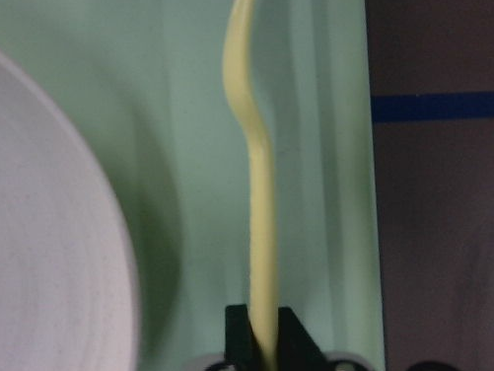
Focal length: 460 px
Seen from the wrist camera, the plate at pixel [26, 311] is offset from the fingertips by 83 millimetres left.
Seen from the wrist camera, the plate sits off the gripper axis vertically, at 9 millimetres up.
